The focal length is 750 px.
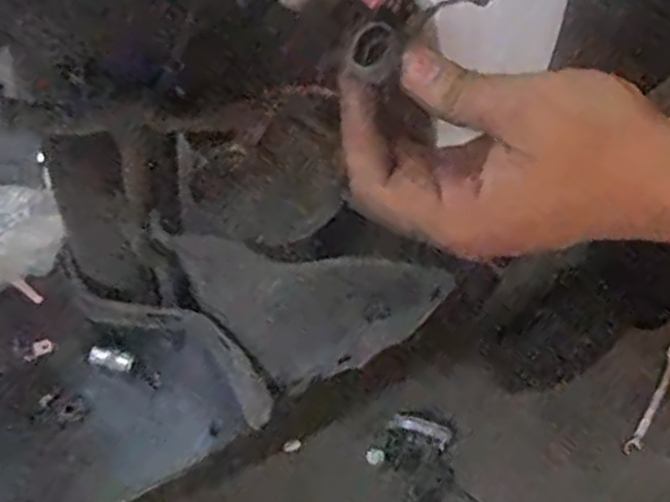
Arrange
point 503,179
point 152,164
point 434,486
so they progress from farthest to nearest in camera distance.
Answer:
point 434,486
point 152,164
point 503,179

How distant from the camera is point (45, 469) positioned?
66.6cm

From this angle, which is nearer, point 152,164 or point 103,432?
point 152,164

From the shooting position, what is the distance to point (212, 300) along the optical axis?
27.69 inches

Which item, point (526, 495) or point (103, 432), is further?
point (526, 495)

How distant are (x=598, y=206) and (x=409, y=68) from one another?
3.33 inches

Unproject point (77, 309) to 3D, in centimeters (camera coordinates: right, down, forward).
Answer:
(-23.2, 5.3, 69.9)

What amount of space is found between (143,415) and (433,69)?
0.516 meters

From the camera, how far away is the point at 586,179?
25.2cm

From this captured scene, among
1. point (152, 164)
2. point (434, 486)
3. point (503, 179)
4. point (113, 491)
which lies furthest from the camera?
point (434, 486)

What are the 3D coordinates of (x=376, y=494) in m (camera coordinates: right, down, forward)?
(0.054, 0.305, 0.953)

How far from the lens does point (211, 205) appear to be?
49.4cm

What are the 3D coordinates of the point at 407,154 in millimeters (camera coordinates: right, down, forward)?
(27, -36, 275)

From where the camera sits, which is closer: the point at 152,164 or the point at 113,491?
the point at 152,164

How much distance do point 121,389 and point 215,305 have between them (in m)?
0.111

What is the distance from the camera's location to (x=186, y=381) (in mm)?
701

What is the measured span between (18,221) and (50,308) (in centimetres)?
9.5

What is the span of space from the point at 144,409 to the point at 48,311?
4.88 inches

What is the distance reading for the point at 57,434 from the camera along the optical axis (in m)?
0.676

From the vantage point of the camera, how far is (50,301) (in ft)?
2.281

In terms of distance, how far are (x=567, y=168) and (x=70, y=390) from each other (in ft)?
1.818

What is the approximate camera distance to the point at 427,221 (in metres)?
0.270

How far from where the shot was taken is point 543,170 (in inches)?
10.06
